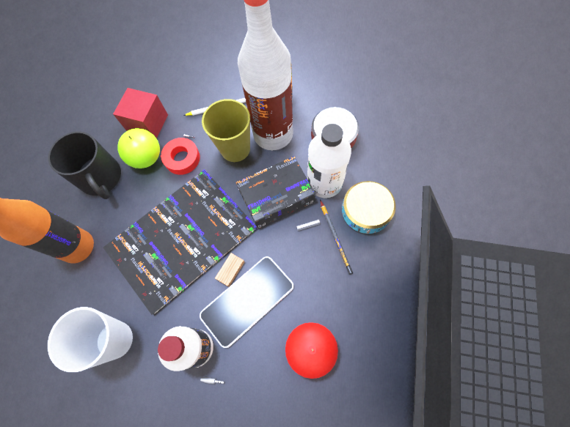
The bottle at column 328, row 161 is at a depth of 53 cm.
The estimated depth of the can at column 368, row 207 from the camera is 59 cm.
The mug at column 78, row 157 sits 65 cm from the camera.
From where the picture was taken, the spot at column 268, row 13 is about 43 cm away.
The distance from the camera to the spot at column 372, row 157 comes out to 66 cm.
The range offset of the spot at column 162, row 58 beyond the spot at column 256, row 264 is 17 cm.
The depth of the spot at column 180, row 360 is 46 cm.
